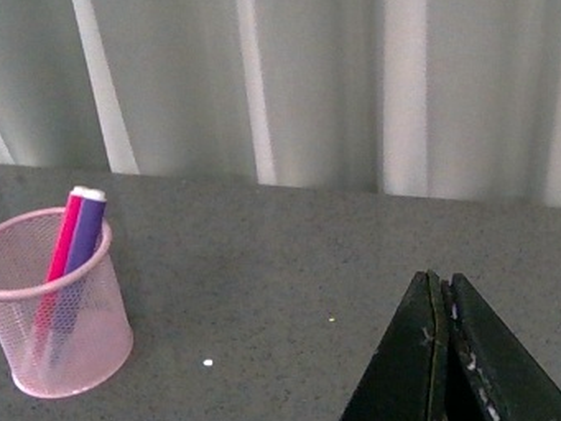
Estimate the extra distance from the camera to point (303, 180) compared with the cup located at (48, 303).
That's about 260 mm.

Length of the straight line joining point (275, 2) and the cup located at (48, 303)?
Straight line: 303 mm.

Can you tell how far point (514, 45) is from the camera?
Somewhere near 550 mm.

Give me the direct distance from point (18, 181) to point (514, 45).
About 520 mm apart.

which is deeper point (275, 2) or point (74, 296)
Point (275, 2) is the farther one.

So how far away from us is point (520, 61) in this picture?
562 mm.

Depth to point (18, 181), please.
Depth: 725 mm.

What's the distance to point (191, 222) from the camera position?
Its depth is about 638 mm.

